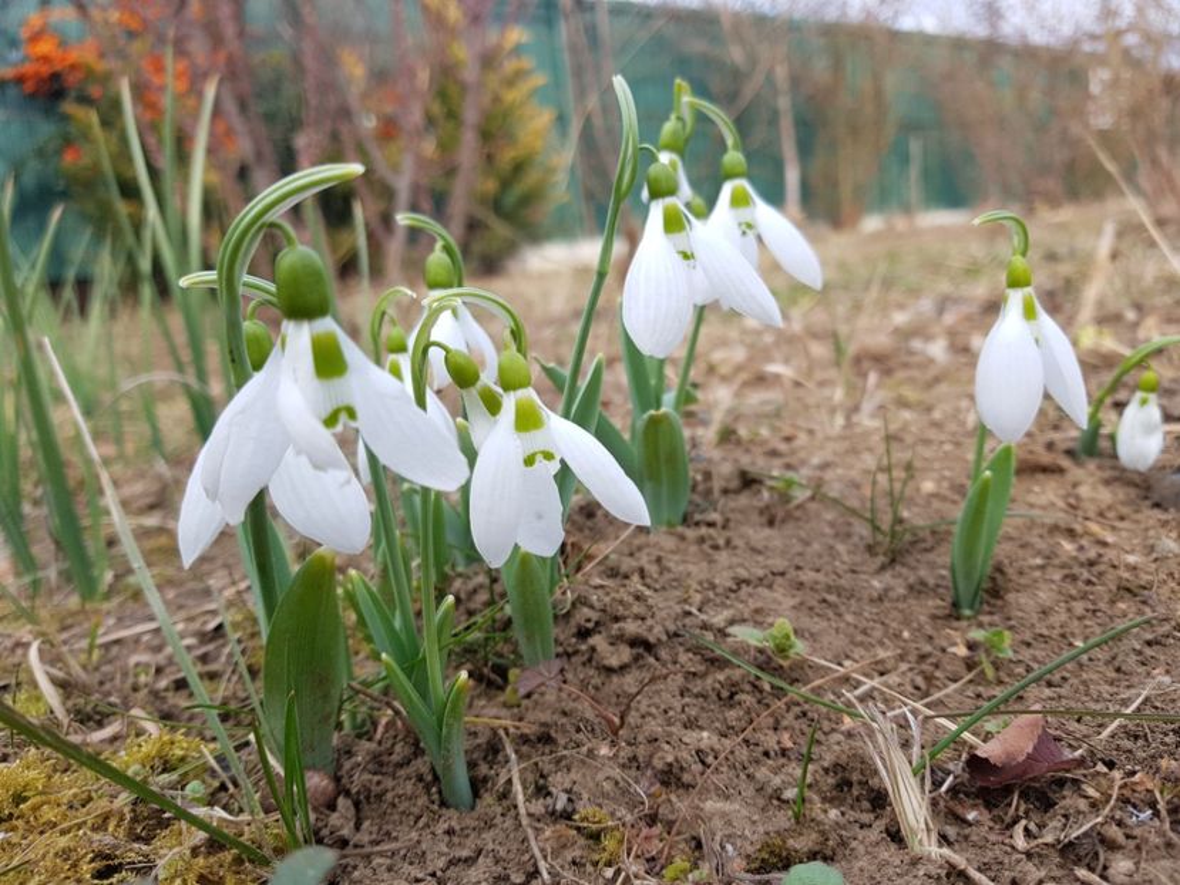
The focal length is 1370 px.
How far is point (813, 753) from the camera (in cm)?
20.1
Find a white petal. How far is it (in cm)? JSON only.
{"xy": [249, 448], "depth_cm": 15.6}
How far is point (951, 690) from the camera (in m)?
0.215
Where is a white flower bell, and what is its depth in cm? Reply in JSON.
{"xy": [305, 428], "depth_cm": 14.9}
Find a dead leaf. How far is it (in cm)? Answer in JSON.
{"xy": [1019, 754], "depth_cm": 19.0}
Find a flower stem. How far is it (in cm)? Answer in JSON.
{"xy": [607, 239], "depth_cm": 21.2}
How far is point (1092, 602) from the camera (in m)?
0.238
